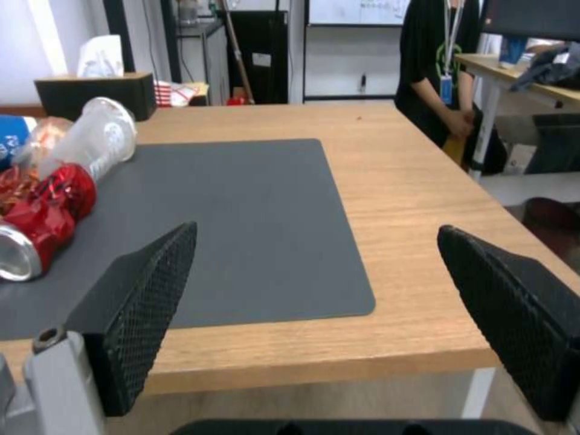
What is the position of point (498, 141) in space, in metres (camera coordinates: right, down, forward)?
(1.125, -0.312, 1.569)

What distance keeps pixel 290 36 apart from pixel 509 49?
6.095 feet

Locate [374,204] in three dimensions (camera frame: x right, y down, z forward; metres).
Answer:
(0.117, -0.014, 0.415)

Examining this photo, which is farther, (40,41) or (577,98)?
(577,98)

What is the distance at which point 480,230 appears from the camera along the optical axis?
0.365 metres

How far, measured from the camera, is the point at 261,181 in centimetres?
46.7

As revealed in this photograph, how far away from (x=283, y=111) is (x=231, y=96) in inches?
84.22

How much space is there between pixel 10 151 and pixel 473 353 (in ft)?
2.254

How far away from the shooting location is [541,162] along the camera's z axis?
148.7cm

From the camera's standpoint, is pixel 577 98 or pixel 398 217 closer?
pixel 398 217

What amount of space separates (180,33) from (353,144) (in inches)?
54.63

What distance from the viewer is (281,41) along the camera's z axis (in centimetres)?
256.5

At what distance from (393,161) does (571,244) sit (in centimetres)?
141.8

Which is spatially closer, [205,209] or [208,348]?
[208,348]

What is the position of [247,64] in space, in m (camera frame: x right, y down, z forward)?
(-0.393, -1.033, 2.624)

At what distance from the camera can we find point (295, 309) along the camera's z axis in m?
0.278

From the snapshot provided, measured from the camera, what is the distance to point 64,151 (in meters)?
0.411

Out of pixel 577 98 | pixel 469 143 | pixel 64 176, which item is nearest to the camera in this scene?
pixel 64 176

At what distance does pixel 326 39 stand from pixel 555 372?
9.440 ft

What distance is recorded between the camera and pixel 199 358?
0.241 m

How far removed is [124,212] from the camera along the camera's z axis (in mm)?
403

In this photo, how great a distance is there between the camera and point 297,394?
3.329ft

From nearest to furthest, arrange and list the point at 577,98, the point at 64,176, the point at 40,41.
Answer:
the point at 64,176
the point at 40,41
the point at 577,98
